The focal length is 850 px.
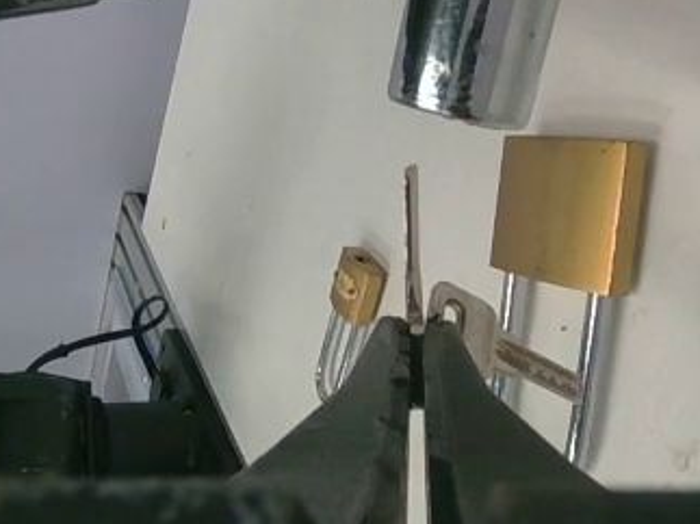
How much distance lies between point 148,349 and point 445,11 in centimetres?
56.5

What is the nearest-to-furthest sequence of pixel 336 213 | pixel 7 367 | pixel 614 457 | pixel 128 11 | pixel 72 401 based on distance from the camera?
pixel 614 457 < pixel 336 213 < pixel 72 401 < pixel 128 11 < pixel 7 367

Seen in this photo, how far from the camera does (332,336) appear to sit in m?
0.401

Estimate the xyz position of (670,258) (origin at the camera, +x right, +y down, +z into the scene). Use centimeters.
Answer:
(9.1, -0.1, 23.1)

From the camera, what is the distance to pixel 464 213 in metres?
0.319

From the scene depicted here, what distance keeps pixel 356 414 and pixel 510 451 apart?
0.020 meters

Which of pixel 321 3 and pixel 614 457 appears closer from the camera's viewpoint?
pixel 614 457

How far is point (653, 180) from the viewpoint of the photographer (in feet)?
0.780

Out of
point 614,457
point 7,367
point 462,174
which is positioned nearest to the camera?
point 614,457

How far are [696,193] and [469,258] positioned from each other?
0.106 meters

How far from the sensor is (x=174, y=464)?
1.744 feet

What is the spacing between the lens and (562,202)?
249mm

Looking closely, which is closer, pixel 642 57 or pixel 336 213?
pixel 642 57

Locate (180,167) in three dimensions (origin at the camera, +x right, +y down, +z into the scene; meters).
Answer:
(-0.125, -0.071, 0.642)

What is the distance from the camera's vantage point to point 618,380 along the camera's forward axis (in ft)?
0.807

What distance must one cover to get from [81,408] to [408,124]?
0.283m

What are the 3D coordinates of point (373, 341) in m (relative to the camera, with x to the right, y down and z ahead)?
(0.004, 0.012, 0.131)

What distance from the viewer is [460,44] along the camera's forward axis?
13.0 centimetres

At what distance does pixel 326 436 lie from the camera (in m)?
0.093

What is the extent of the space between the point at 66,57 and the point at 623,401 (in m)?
0.616

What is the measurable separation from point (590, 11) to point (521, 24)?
152mm

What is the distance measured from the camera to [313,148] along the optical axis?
0.441 metres

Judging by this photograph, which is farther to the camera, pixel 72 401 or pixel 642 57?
pixel 72 401
